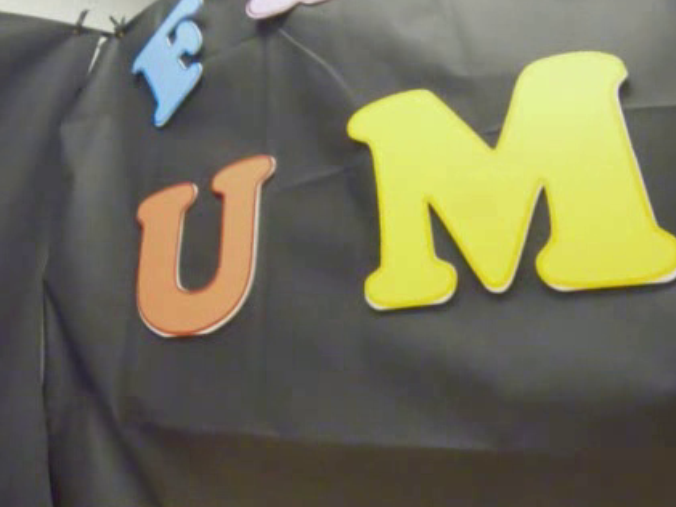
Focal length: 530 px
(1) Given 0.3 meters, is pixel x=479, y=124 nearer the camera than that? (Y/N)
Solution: N
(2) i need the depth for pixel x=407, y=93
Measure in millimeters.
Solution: Roughly 679 millimeters
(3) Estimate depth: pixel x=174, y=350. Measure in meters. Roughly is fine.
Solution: Roughly 0.81 meters
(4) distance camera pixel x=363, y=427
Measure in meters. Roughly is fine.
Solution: Roughly 0.56 meters
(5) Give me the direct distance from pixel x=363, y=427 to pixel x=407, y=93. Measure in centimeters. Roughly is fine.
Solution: Roughly 50 centimeters
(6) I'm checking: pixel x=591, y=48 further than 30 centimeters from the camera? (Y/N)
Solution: Y
